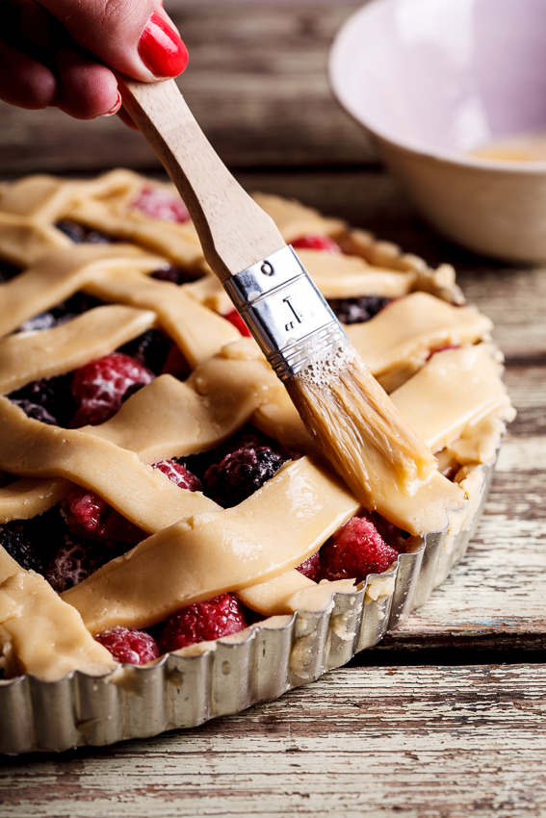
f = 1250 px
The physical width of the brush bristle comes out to 2.7cm.
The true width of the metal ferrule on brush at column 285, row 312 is 2.5cm.
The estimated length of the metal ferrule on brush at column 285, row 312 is 3.6cm.
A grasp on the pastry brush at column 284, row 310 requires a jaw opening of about 2.5cm.
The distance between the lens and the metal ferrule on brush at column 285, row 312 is 40.3cm.
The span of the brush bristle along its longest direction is 5.3cm.
